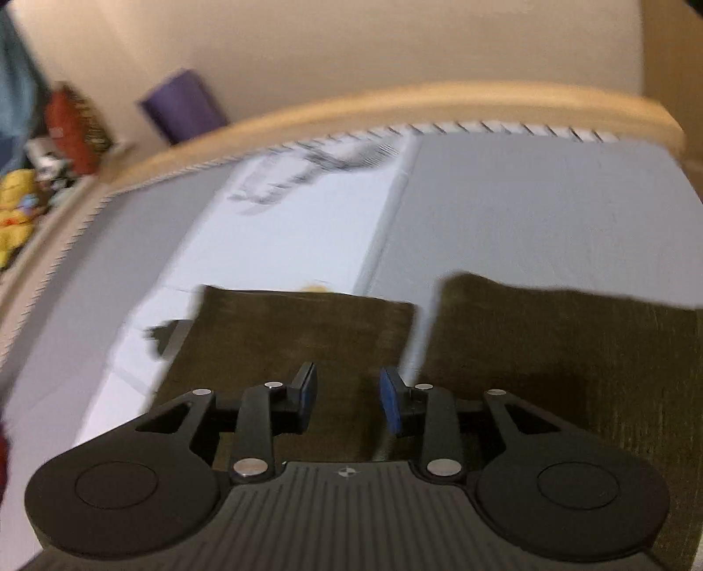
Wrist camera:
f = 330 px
### What depth would a depth sensor at the camera report for the purple mat at pixel <184, 105>?
0.890 m

### From where this photo was taken, how far away is the spot at <541, 164>?
0.307 m

### farther from camera: the spot at <414, 348> than the spot at <219, 313>? True or false?
False

### Checking: how far is the spot at <167, 87> from my camera right now?
0.823 m

### i need the depth for the spot at <415, 206>
0.338 m

